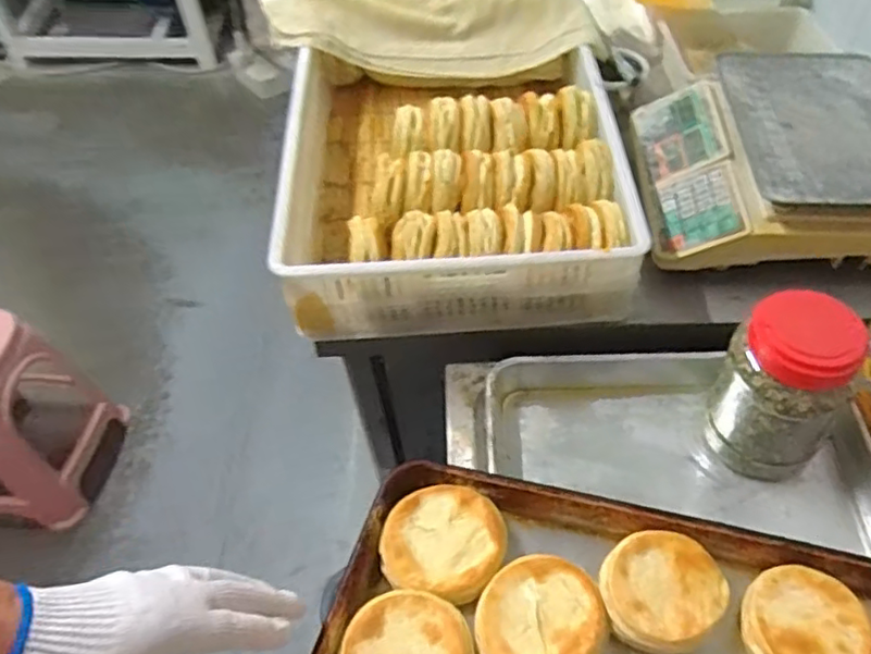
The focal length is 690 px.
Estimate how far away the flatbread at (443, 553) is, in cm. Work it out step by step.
Edges: (378, 546), (507, 545)
Actual size ~ 11.2 cm
Size in the image = sqrt((507 - 378)**2 + (546 - 545)**2) = 129 px
Depth = focal length * actual size / size in the image = 690 * 11.2 / 129 = 59.9 cm
